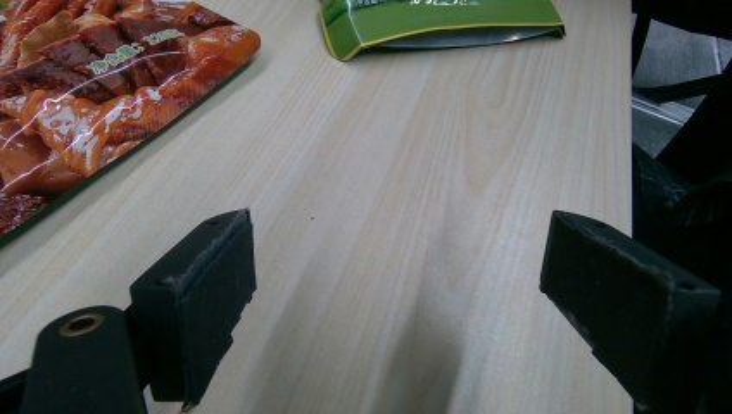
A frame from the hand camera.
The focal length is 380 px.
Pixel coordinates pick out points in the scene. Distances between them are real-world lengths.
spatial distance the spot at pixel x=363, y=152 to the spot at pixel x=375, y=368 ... 3 inches.
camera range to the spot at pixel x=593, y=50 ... 8 inches.
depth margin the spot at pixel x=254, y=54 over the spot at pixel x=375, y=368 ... 2 inches.
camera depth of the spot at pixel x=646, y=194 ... 9 inches.
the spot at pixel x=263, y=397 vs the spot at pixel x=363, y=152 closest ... The spot at pixel x=263, y=397.
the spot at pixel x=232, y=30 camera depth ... 7 inches.
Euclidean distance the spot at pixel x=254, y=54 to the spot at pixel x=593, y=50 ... 7 inches.
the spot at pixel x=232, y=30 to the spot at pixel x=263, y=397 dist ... 6 inches.
